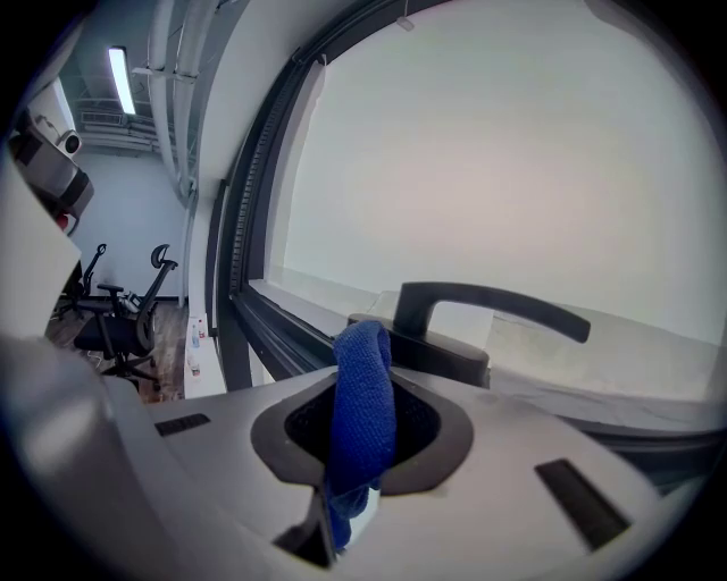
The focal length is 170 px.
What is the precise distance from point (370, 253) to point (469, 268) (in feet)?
0.33

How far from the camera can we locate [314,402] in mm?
68

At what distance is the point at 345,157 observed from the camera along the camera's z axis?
21.6 centimetres

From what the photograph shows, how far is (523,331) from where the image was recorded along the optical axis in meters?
0.10

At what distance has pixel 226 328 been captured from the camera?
35.6 cm

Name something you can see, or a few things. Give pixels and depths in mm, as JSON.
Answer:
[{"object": "cloth", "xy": [361, 407], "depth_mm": 65}]

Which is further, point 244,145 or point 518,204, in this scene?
point 244,145

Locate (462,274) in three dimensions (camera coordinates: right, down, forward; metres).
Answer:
(0.076, -0.008, 0.126)

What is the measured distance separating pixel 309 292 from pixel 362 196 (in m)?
0.16

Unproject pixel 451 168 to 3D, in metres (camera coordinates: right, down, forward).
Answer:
(0.075, -0.104, 0.127)

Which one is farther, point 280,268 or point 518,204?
point 280,268

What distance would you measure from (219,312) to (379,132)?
49.2 cm

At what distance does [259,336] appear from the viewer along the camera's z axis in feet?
0.63

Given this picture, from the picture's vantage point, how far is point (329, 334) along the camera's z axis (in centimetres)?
15.9

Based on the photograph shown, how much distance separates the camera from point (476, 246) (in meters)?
0.12

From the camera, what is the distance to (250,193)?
1.059ft

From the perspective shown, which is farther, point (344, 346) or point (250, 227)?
point (250, 227)

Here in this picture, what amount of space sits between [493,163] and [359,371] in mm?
178
